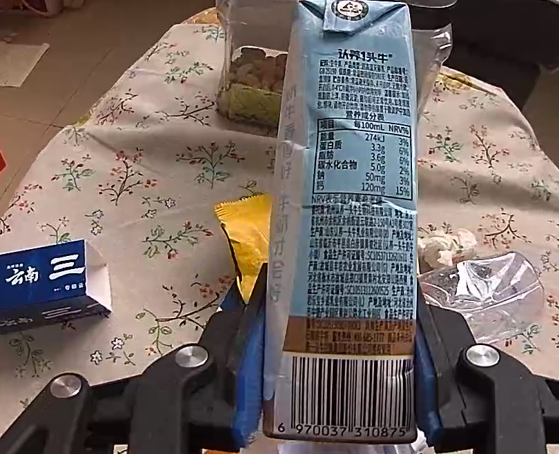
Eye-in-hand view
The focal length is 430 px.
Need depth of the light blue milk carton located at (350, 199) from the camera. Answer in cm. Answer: ~9.4 centimetres
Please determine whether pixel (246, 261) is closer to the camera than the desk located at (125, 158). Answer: yes
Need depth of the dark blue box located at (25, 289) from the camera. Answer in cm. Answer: ~22.6 centimetres
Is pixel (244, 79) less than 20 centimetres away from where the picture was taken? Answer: no
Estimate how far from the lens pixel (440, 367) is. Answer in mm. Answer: ~78 millimetres
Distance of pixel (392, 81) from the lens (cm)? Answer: ~9.9 centimetres
